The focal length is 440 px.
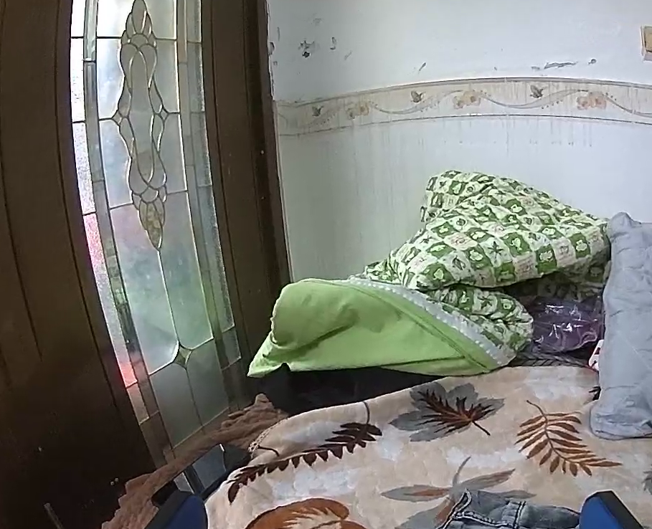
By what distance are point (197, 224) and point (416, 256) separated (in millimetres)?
558

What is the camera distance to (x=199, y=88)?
100.2 centimetres

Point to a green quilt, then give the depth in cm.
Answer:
(465,277), 68.7 cm

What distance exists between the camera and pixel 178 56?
37.00 inches

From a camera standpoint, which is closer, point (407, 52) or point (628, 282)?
point (628, 282)

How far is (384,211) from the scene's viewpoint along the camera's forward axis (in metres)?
1.19

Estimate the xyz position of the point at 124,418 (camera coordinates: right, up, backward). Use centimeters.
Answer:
(-44.6, -30.2, -84.0)

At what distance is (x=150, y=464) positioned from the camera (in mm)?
881

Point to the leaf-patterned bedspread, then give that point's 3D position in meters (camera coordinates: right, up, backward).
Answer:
(321, 449), at (-0.010, -0.247, -0.556)

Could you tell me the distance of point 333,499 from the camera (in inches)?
18.02

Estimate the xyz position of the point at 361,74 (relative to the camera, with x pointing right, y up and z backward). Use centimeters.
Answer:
(7.9, 53.1, -113.5)

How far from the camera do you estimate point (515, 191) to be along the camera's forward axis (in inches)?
33.95

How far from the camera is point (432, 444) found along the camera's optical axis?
1.797 ft

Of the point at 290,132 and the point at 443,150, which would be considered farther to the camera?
the point at 290,132

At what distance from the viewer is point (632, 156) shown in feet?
2.64

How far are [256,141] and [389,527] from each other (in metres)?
1.02

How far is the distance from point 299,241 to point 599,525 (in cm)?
129.9

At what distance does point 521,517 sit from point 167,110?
40.11 inches

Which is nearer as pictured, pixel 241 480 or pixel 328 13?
pixel 241 480
